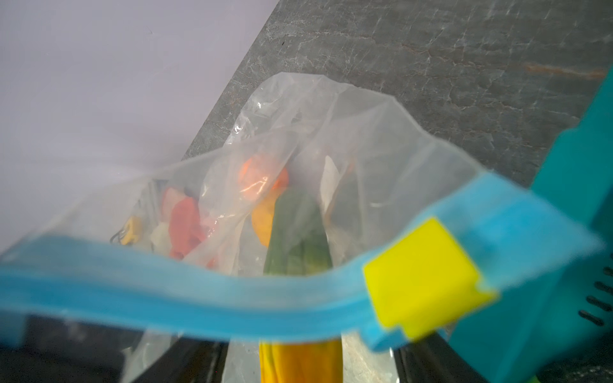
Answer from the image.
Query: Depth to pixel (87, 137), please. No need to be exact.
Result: around 44 centimetres
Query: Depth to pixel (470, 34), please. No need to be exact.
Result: around 20 centimetres
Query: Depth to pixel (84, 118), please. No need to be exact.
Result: around 42 centimetres
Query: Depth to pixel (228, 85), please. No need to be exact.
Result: around 44 centimetres
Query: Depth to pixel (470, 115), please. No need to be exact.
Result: around 19 centimetres
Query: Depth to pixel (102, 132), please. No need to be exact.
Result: around 45 centimetres
